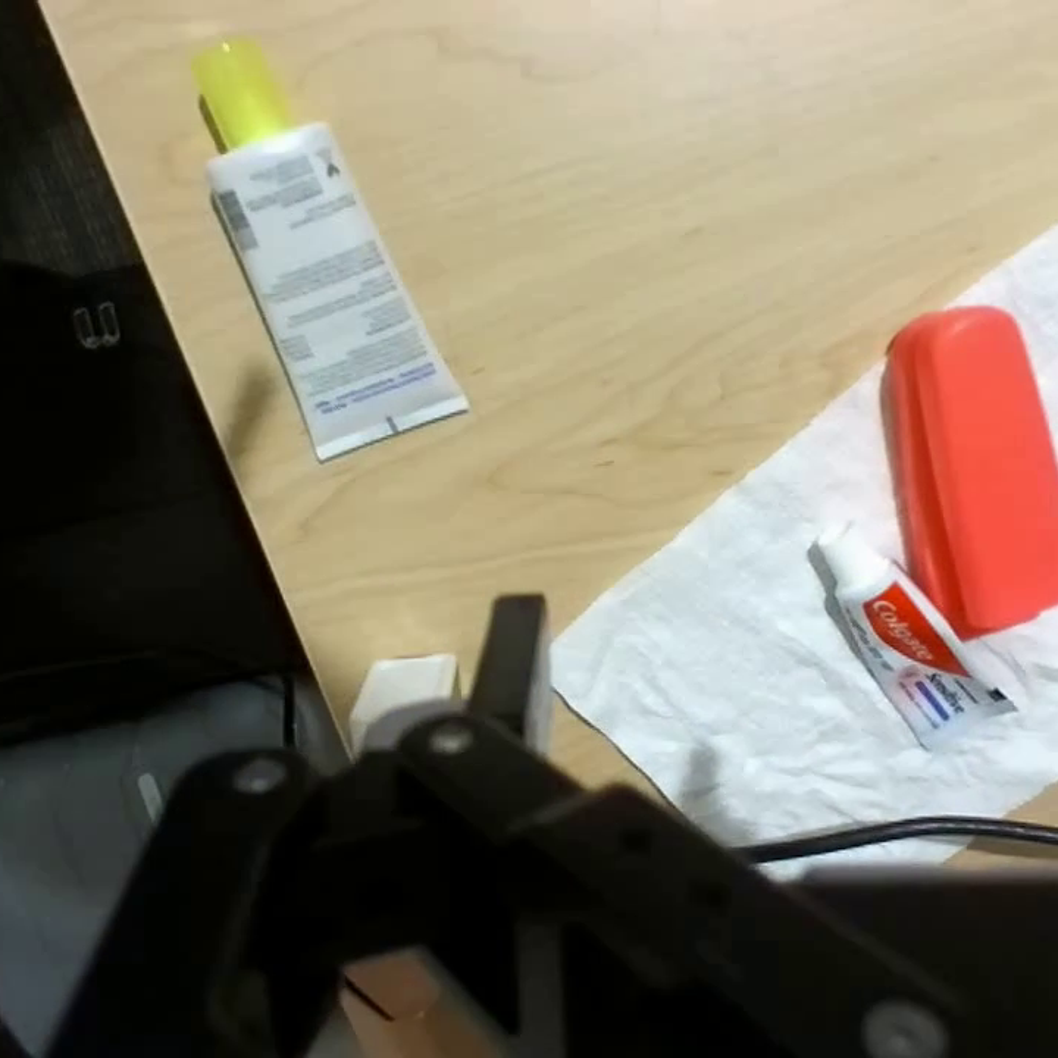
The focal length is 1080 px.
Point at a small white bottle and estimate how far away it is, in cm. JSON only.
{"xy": [373, 384], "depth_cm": 35.3}
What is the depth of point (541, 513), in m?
0.381
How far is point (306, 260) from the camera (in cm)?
33.3
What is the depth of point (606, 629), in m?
0.393
